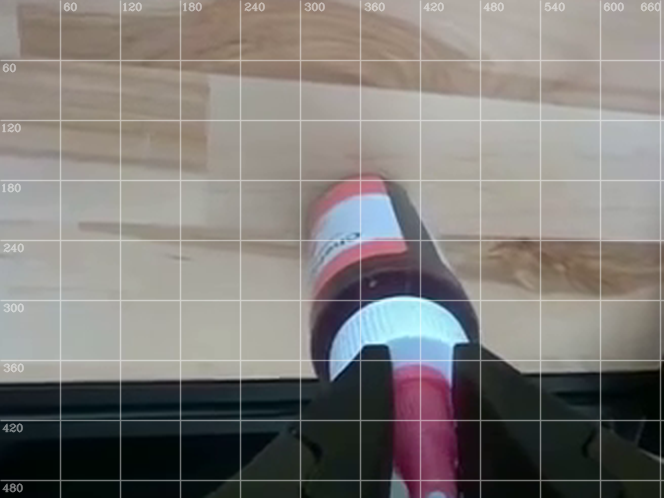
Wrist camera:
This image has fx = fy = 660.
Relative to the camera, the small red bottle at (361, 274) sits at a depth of 13.5cm.
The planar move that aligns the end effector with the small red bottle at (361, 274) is 1.3cm to the left and 0.8cm up.
